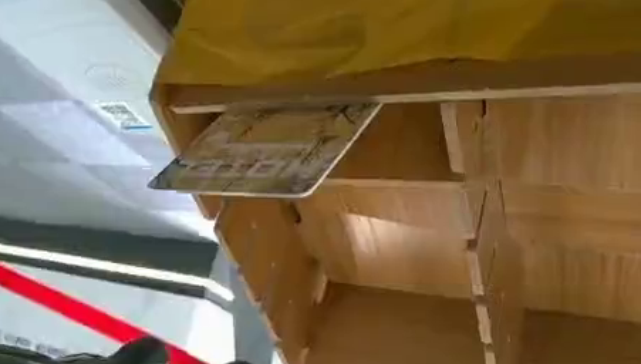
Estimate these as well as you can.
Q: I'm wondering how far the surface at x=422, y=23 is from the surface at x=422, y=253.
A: 12.5 cm
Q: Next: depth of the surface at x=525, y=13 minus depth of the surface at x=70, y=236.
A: -378.1 cm
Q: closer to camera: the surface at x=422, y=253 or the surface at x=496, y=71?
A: the surface at x=496, y=71
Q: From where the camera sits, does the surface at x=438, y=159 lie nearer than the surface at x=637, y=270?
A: yes
